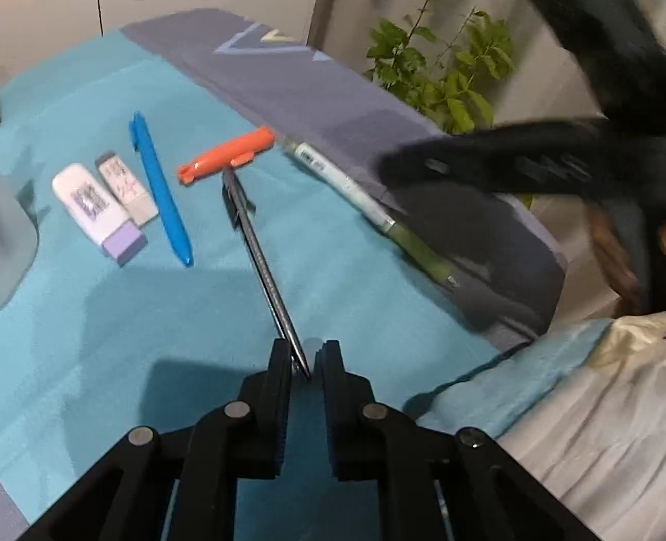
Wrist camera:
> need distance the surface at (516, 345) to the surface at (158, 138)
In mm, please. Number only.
270
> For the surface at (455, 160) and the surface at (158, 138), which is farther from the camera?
surface at (158, 138)
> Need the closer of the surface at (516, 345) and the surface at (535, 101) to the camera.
surface at (516, 345)
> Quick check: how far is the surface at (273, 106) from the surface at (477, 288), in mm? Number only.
198
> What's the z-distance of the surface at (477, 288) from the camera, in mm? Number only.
178
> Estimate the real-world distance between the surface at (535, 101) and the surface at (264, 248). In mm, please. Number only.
668
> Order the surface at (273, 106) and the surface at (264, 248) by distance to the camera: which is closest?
surface at (264, 248)
